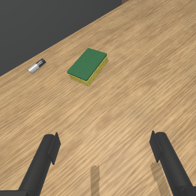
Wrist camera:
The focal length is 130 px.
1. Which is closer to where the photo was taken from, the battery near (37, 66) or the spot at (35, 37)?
The battery near (37, 66).
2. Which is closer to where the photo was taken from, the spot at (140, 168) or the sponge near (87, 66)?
The spot at (140, 168).
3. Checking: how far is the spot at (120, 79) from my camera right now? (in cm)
30.1 centimeters.
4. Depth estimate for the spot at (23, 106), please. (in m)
0.315 meters.
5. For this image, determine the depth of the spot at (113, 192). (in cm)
19.6 centimeters.
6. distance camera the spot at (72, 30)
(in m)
0.782 meters.
